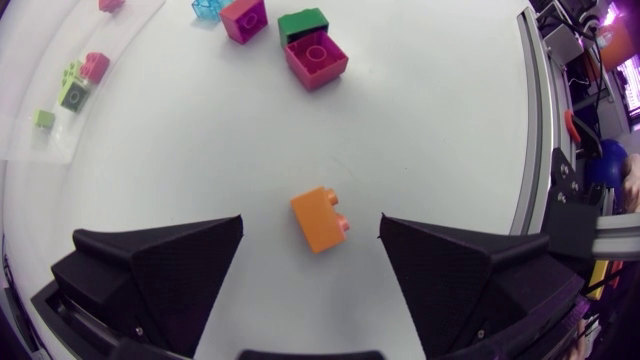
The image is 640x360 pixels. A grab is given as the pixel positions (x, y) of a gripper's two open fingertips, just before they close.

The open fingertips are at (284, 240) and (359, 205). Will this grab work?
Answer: Yes

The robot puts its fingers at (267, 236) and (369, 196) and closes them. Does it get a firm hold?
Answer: Yes

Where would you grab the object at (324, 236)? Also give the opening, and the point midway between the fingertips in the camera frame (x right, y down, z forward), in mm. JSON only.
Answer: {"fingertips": [[285, 229], [353, 200]], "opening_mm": 46, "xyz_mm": [6, 32, 138]}

